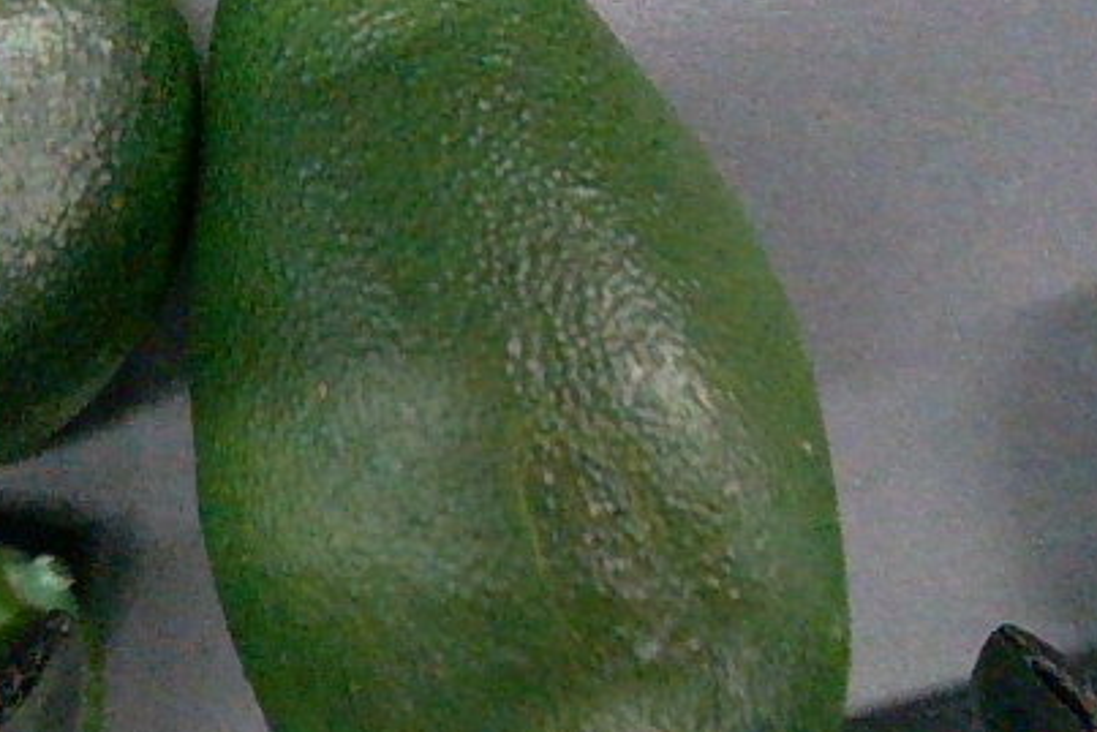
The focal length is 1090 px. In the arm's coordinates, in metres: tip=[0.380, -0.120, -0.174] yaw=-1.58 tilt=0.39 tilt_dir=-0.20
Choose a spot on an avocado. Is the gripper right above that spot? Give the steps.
Avocado: at (521, 434)
Spot straight below the gripper: (524, 658)
Error right in the image ≈ -0.005 m
Error up in the image ≈ 0.025 m
Image right, in the arm's axes = (cos(yaw), sin(yaw)) = (cos(-1.58), sin(-1.58)) = (-0.009, -1.000)
Image up, in the arm's axes = (-sin(yaw), cos(yaw)) = (1.000, -0.009)
Move = error right × image right + error up × image up = -0.005 × (-0.009, -1.000) + 0.025 × (1.000, -0.009) = (0.025, 0.005) m
Goal = tip + move = (0.380, -0.120) + (0.025, 0.005) = (0.405, -0.115) m
Length of the move = √(0.025² + 0.005²) = 0.025 m
Lined up (within 0.02 m)? 0.025 ≥ 0.02, so no
